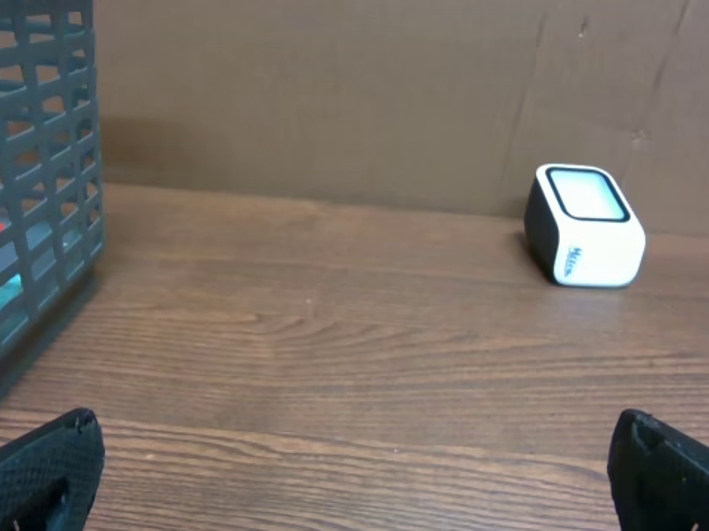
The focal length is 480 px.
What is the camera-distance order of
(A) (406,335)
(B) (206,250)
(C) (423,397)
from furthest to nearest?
1. (B) (206,250)
2. (A) (406,335)
3. (C) (423,397)

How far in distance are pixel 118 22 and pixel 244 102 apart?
0.166 m

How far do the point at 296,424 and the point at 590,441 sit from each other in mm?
193

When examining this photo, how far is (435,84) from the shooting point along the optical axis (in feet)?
1.837

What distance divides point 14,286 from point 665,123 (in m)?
0.663

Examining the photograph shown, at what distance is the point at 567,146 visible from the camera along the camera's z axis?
0.584 metres

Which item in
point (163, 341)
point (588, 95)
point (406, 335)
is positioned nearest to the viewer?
point (163, 341)

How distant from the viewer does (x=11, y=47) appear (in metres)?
0.255

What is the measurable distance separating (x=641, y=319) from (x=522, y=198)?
0.745 ft

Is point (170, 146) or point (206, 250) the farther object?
point (170, 146)

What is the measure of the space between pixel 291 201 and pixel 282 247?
0.126 meters

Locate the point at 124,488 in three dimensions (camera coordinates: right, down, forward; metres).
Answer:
(-0.126, 0.123, 0.259)

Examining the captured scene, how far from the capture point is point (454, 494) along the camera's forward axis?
27.4cm

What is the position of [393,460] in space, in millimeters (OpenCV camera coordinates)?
(24, 119, 290)

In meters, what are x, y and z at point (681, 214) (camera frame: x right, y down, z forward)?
(0.420, -0.065, 0.616)

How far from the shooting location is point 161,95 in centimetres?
59.0

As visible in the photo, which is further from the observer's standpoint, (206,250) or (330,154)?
(330,154)

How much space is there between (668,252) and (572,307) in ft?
0.704

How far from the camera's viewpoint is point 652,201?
2.005ft

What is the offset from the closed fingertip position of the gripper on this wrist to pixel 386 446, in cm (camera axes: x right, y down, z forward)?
(2.2, 7.9, 20.4)

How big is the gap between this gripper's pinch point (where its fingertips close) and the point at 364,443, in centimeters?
21.8

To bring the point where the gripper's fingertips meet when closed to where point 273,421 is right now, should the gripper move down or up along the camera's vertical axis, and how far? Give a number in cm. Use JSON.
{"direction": "down", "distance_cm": 6.6}

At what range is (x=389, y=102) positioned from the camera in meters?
0.574

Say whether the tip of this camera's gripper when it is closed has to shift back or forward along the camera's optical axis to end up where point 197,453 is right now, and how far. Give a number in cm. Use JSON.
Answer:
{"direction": "forward", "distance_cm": 18.7}

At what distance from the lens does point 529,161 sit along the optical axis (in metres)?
0.595

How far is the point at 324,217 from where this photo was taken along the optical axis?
0.587 meters

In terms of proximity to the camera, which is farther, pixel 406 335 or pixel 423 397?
pixel 406 335
